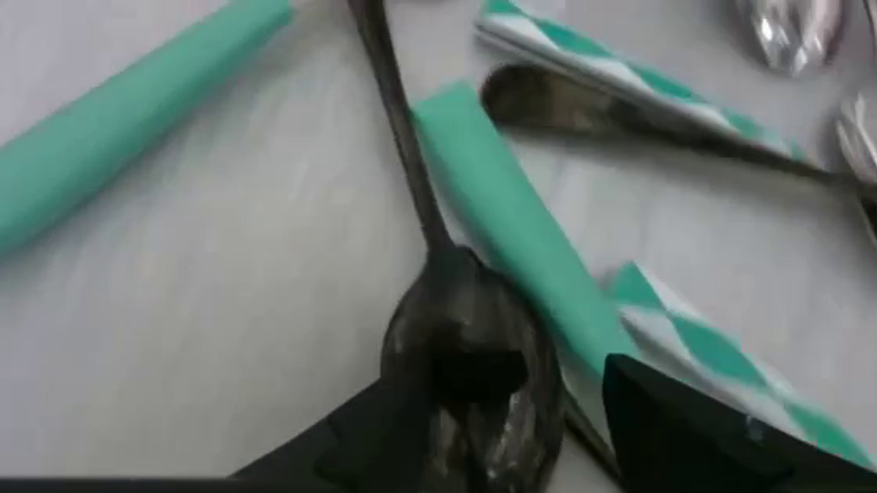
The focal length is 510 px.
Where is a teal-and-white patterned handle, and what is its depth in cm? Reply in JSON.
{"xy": [662, 317], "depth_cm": 13.3}
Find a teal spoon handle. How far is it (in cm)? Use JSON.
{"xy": [35, 178], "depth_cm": 12.2}
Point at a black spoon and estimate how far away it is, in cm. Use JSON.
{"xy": [466, 337], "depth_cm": 11.0}
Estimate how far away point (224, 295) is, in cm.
13.3
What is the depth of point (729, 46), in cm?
16.0
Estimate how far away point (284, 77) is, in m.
0.14
